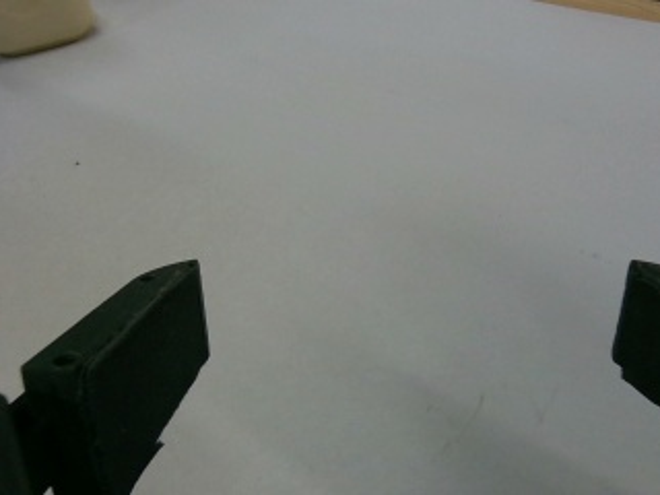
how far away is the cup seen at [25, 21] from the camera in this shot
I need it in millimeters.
Roughly 338 millimeters from the viewpoint.
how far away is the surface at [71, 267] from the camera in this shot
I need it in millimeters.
Roughly 203 millimeters from the viewpoint.
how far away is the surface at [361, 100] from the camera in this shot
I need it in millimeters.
Roughly 265 millimeters from the viewpoint.
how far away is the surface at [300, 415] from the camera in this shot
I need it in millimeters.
Roughly 146 millimeters from the viewpoint.
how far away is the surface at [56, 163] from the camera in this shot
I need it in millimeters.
Roughly 257 millimeters from the viewpoint.
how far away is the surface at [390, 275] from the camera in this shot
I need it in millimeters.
Roughly 178 millimeters from the viewpoint.
